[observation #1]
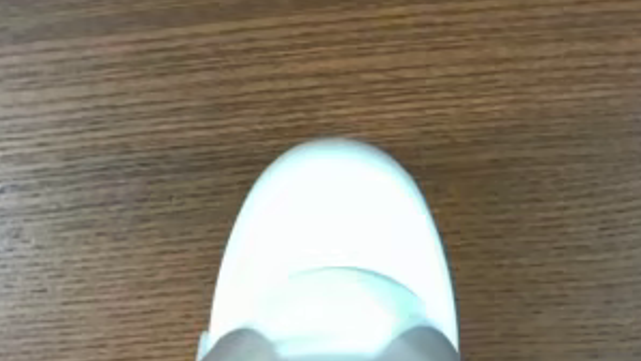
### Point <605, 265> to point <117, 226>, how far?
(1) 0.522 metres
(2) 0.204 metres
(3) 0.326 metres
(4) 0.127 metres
4

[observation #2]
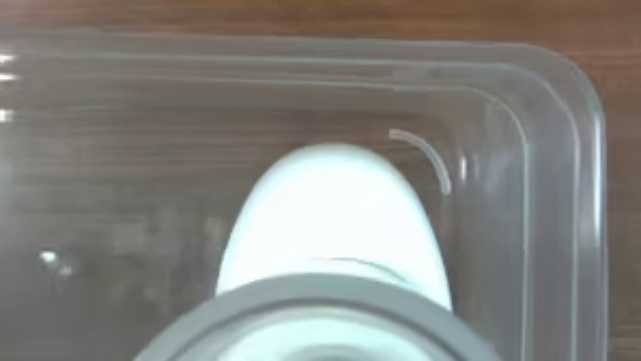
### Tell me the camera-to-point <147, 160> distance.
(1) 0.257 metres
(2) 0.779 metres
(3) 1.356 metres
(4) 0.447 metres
1

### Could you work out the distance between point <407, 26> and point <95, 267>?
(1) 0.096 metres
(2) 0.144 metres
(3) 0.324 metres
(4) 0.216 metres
2

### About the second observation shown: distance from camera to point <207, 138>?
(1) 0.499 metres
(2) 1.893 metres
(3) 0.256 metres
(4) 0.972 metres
3

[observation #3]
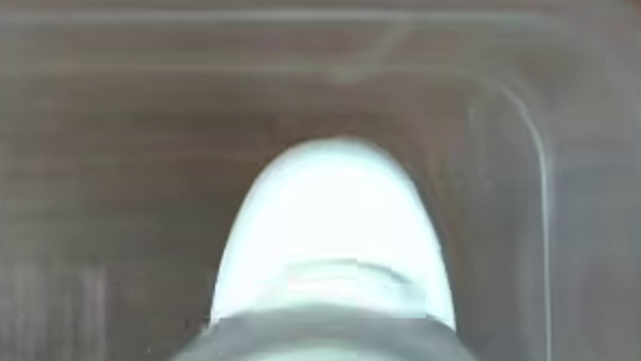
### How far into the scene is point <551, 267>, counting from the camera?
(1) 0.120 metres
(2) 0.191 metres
2

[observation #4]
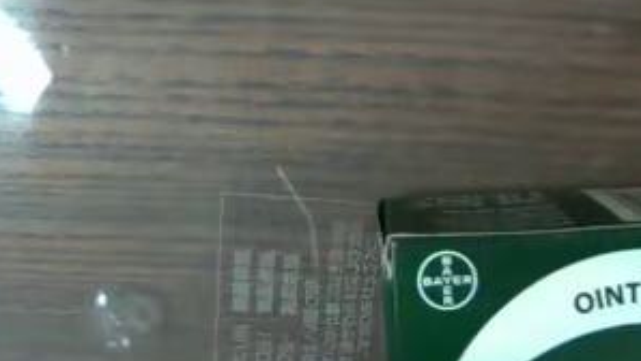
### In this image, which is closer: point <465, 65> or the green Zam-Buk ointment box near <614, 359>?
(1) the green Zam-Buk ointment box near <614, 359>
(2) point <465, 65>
1

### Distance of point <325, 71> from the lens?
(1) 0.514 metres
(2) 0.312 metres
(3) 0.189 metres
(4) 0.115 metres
4

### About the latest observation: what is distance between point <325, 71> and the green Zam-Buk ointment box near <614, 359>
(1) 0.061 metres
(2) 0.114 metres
1

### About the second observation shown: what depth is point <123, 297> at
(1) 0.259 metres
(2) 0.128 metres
1

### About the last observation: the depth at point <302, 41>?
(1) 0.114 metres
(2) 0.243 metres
1

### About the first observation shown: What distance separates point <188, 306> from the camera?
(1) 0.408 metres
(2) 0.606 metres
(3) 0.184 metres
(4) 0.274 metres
3

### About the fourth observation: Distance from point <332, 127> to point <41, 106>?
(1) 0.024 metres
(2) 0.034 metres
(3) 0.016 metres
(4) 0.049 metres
4

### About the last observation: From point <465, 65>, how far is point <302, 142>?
0.030 metres

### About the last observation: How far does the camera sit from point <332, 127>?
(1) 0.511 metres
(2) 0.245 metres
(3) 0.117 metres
3

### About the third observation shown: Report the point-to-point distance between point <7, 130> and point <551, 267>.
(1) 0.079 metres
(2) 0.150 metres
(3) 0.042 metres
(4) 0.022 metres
2

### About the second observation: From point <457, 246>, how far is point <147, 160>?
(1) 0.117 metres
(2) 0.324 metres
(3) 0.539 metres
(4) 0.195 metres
1

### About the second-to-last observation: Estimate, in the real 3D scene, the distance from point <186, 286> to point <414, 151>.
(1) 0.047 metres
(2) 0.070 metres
2

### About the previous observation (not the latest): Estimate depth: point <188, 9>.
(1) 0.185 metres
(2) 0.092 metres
1

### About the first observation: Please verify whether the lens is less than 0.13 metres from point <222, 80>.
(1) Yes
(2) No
2

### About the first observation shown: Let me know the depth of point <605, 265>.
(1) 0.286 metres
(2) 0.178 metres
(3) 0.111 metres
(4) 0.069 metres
2

